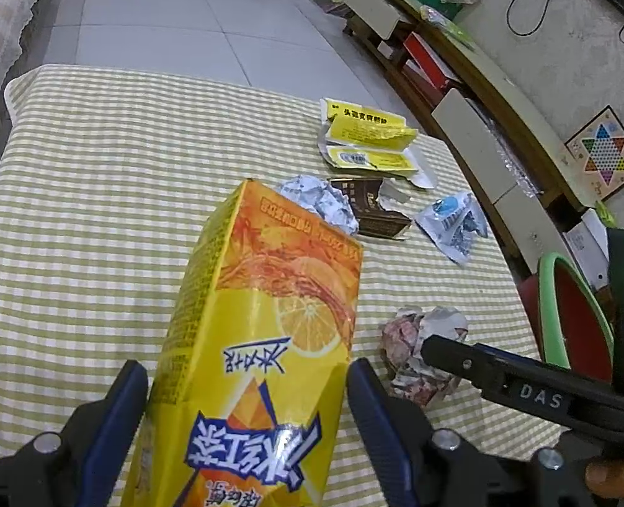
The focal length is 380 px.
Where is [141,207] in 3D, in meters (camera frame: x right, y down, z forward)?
(-0.122, -0.034, 0.255)

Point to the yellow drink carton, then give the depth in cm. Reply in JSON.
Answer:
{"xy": [252, 407], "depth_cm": 9.4}

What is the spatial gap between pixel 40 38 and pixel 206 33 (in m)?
0.67

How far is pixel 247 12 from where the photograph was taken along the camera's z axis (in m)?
1.62

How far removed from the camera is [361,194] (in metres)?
0.35

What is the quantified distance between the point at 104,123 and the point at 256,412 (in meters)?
0.29

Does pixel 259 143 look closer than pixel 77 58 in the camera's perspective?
Yes

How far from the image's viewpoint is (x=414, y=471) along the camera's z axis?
71mm

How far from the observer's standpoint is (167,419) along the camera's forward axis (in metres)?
0.09

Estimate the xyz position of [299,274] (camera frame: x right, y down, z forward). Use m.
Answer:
(-0.004, 0.007, 0.120)

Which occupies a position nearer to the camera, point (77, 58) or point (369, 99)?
point (77, 58)

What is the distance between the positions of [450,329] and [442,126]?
145.4 cm

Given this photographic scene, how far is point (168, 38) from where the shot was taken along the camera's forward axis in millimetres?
1218

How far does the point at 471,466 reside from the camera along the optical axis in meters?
0.07

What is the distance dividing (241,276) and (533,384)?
14.6cm

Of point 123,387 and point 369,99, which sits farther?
point 369,99

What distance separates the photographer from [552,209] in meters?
1.17

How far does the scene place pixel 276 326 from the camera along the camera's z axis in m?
0.11
